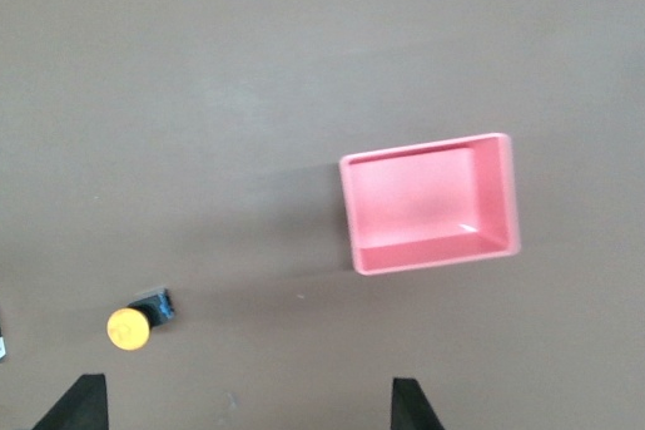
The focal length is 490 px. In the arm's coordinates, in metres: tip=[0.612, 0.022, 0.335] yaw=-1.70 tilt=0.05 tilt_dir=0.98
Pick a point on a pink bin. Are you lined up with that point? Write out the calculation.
Pink bin: at (428, 204)
Where the gripper would land: (286, 239)
Offset right in the image ≈ 0.146 m
Offset up in the image ≈ 0.035 m
Image right, in the arm's axes = (cos(yaw), sin(yaw)) = (cos(-1.70), sin(-1.70)) = (-0.129, -0.992)
Image up, in the arm's axes = (-sin(yaw), cos(yaw)) = (0.992, -0.129)
Move = offset right × image right + offset up × image up = 0.146 × (-0.129, -0.992) + 0.035 × (0.992, -0.129) = (0.016, -0.149) m
Goal = tip + move = (0.612, 0.022) + (0.016, -0.149) = (0.628, -0.127) m
Distance to move = √(0.016² + (-0.149)²) = 0.150 m
Lined up (within 0.02 m)? 0.150 ≥ 0.02, so no
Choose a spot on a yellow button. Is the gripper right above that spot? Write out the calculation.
Yellow button: at (128, 325)
Where the gripper would land: (286, 239)
Offset right in the image ≈ -0.142 m
Offset up in the image ≈ -0.065 m
Image right, in the arm's axes = (cos(yaw), sin(yaw)) = (cos(-1.70), sin(-1.70)) = (-0.129, -0.992)
Image up, in the arm's axes = (-sin(yaw), cos(yaw)) = (0.992, -0.129)
Move = offset right × image right + offset up × image up = -0.142 × (-0.129, -0.992) + (-0.065) × (0.992, -0.129) = (-0.046, 0.149) m
Goal = tip + move = (0.612, 0.022) + (-0.046, 0.149) = (0.566, 0.171) m
Distance to move = √((-0.046)² + 0.149²) = 0.156 m
Lined up (within 0.02 m)? 0.156 ≥ 0.02, so no
